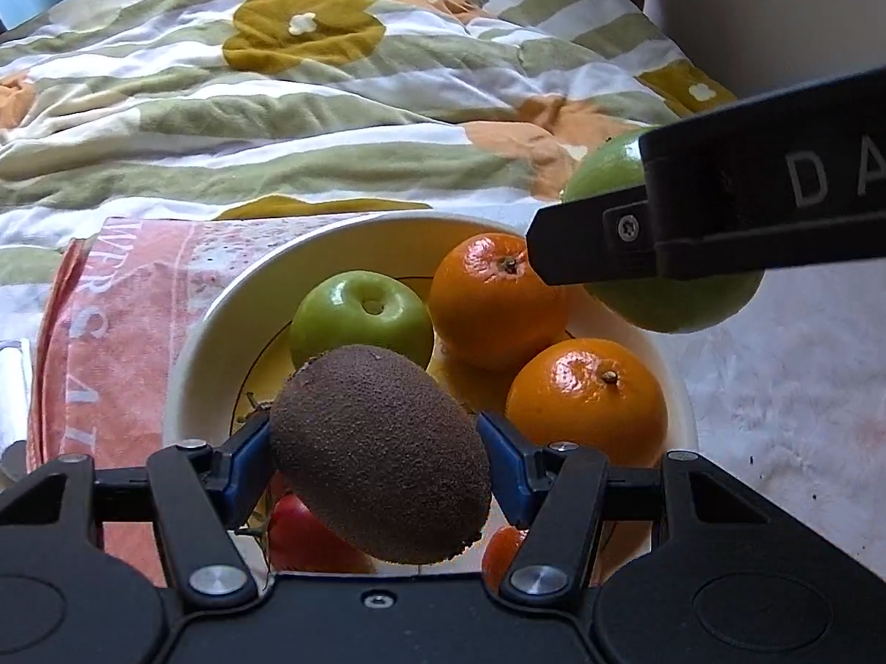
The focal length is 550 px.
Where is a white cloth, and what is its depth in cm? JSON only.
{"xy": [787, 414], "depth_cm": 22.3}
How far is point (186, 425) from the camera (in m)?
0.182
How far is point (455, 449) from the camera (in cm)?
11.8
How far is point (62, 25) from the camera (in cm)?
89.6
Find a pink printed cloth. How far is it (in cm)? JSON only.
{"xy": [123, 319], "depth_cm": 24.5}
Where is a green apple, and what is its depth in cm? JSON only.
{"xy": [362, 317], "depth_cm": 18.8}
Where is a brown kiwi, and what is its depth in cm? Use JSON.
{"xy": [380, 455], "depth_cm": 11.6}
